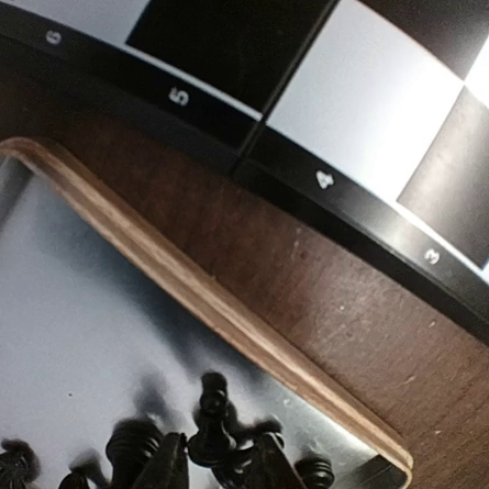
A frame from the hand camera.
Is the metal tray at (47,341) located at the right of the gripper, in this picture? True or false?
False
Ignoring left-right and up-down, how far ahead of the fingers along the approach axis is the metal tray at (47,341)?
I'd say 2.4 cm.
